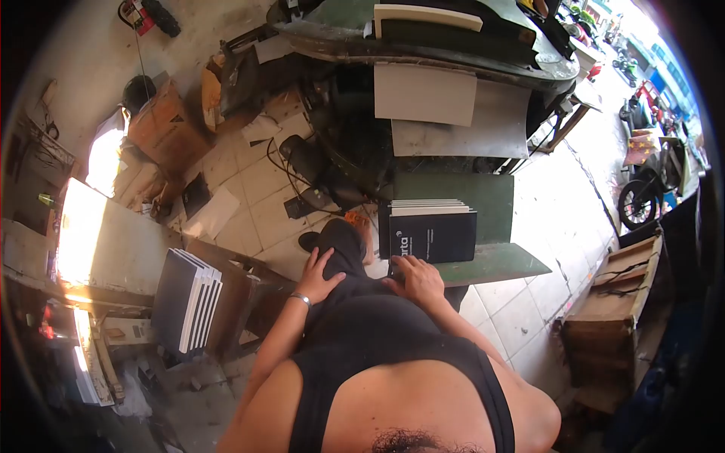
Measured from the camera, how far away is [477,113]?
54.7 cm

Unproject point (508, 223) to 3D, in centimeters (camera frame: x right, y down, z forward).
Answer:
(52.6, -1.1, 68.8)

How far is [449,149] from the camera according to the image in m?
0.582

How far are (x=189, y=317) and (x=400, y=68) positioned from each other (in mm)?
768

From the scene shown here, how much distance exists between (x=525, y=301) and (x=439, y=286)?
0.827m

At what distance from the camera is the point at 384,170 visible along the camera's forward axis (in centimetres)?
93.0

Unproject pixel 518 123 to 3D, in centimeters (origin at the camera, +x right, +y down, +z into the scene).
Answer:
(49.3, -31.4, 53.0)

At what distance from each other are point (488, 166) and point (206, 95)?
1509 millimetres

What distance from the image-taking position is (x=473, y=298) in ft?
3.259

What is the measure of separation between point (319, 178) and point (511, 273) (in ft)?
3.256

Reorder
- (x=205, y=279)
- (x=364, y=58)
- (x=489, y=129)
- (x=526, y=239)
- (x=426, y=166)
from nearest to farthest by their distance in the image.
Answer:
(x=364, y=58) → (x=205, y=279) → (x=489, y=129) → (x=426, y=166) → (x=526, y=239)

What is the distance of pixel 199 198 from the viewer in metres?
1.233

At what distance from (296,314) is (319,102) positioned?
27.59 inches

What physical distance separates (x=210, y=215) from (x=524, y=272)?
59.78 inches

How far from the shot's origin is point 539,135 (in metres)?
1.077

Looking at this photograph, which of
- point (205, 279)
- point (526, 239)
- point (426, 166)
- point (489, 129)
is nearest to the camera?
point (205, 279)

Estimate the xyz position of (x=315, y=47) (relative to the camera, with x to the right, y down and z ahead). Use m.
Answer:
(-0.093, -0.408, 0.410)

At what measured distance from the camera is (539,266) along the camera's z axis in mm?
508

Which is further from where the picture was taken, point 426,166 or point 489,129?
point 426,166

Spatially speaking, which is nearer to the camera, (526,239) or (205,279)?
(205,279)

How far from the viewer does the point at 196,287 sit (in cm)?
45.3

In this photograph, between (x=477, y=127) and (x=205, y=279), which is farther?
(x=477, y=127)

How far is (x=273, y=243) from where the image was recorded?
1.150m
